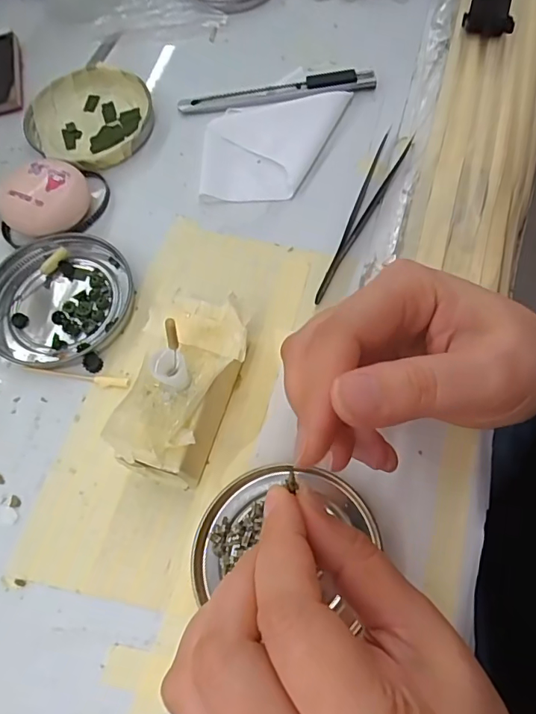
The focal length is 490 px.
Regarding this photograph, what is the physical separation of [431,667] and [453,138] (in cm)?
27.6

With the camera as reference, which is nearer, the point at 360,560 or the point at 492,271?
the point at 360,560

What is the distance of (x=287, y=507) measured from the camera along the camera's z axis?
0.150 metres

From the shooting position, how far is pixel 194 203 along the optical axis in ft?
0.978

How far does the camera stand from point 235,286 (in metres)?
0.273

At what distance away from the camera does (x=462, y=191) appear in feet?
0.906

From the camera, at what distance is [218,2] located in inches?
14.27

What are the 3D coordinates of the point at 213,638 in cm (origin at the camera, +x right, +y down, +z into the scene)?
(-1.4, 7.3, 12.5)

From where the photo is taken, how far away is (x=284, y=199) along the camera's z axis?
29.3cm

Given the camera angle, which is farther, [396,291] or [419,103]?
[419,103]

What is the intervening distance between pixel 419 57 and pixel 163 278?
22.9cm

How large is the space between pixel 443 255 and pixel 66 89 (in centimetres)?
26.9

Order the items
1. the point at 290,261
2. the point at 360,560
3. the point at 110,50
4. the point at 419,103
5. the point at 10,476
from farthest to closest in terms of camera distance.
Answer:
the point at 110,50 > the point at 419,103 > the point at 290,261 > the point at 10,476 > the point at 360,560

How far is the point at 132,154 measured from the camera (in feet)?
1.051

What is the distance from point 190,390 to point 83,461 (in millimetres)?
72

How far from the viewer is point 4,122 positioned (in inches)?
13.41

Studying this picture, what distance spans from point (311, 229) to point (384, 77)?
0.127 metres

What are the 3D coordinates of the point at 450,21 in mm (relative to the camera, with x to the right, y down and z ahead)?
(127, -231, 339)

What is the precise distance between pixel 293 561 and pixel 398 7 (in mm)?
383

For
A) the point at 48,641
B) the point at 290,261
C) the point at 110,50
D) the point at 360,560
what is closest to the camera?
the point at 360,560

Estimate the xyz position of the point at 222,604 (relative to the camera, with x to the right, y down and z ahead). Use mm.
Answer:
(-12, 68, 133)

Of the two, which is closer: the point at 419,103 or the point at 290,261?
the point at 290,261

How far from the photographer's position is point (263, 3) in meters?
0.368
